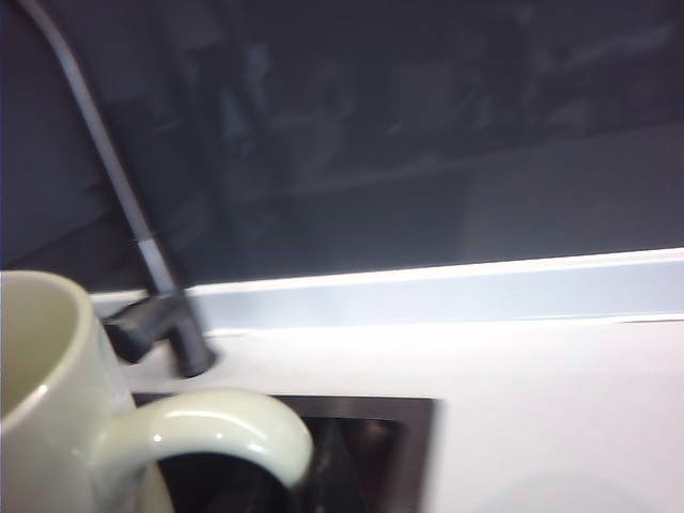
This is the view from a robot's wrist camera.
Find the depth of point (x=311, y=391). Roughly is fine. Point (x=311, y=391) is at a depth of 0.41 metres.
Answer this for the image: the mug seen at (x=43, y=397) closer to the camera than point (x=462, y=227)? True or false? true
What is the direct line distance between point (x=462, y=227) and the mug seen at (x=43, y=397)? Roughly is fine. Going straight from point (x=462, y=227) to the mug seen at (x=43, y=397) covers 0.39 metres.
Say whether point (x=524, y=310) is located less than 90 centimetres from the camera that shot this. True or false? true
